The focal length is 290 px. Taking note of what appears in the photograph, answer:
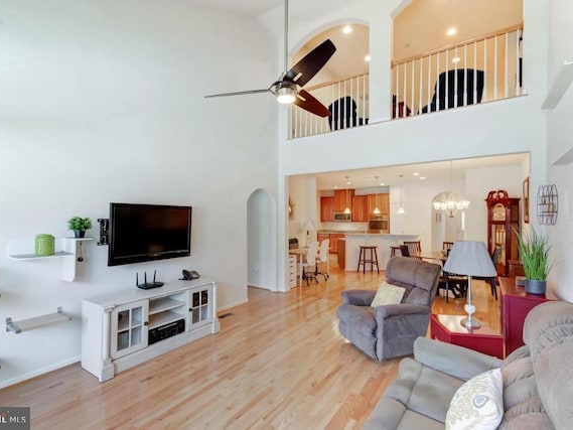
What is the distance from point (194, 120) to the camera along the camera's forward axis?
164 inches

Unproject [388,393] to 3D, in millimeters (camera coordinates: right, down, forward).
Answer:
(604, 1060, 1761)

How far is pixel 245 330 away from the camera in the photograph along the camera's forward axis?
3904 mm

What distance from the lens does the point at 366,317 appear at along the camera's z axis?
3156 millimetres

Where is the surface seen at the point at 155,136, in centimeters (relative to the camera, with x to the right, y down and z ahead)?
(-166, -99, 371)

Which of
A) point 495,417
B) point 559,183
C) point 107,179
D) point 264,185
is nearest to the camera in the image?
point 495,417

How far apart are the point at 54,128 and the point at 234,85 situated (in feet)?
8.79

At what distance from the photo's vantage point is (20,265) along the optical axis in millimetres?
2673

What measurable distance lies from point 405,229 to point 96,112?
332 inches

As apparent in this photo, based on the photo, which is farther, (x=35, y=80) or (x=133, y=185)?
(x=133, y=185)

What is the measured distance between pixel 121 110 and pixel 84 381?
9.27 ft

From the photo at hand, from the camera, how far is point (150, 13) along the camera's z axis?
12.0 ft

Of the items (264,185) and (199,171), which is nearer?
(199,171)

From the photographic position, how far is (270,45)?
5.46 meters

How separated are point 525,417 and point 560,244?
2265 millimetres

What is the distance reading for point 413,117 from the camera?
14.0ft

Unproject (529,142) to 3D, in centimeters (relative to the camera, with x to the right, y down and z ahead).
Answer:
(282, -84, 346)

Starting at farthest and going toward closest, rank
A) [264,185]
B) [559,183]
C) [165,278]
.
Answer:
1. [264,185]
2. [165,278]
3. [559,183]

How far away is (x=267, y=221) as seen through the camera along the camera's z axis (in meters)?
5.85

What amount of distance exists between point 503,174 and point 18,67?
8046 millimetres

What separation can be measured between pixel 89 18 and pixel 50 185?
183 centimetres

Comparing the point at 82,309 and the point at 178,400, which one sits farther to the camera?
the point at 82,309

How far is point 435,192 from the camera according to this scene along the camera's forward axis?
8.64 meters
